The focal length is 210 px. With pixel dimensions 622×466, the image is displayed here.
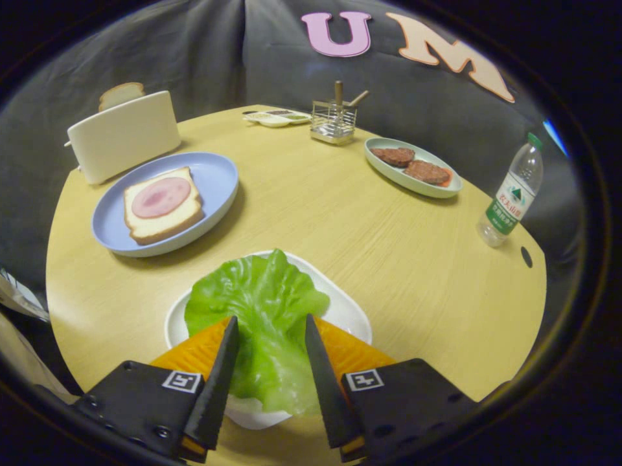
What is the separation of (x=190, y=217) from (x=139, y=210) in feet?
0.247

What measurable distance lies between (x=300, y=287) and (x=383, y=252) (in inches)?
4.47

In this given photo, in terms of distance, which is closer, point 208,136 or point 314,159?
point 314,159

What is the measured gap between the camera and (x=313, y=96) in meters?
0.628

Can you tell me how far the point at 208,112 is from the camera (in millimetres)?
742

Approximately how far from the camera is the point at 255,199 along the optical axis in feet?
0.881

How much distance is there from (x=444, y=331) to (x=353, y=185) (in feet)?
0.853

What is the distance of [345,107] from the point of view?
356 mm

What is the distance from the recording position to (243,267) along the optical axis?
166mm

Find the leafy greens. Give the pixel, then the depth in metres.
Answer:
[258,311], 0.139 metres

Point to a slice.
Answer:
(120, 94)

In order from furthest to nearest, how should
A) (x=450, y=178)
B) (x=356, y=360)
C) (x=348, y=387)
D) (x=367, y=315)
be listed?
(x=450, y=178) → (x=367, y=315) → (x=356, y=360) → (x=348, y=387)

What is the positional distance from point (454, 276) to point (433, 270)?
35 mm

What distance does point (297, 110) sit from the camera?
27.81 inches

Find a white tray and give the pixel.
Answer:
[352,309]

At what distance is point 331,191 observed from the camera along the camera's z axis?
0.299 m

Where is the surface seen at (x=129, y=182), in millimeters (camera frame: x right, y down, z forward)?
(-268, -95, 226)

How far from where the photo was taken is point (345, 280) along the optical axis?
0.201 meters

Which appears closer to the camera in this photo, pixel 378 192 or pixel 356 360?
pixel 356 360

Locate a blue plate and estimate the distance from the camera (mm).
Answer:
(216, 178), 267 mm

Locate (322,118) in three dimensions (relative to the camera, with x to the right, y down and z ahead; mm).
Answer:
(35, -276, 385)
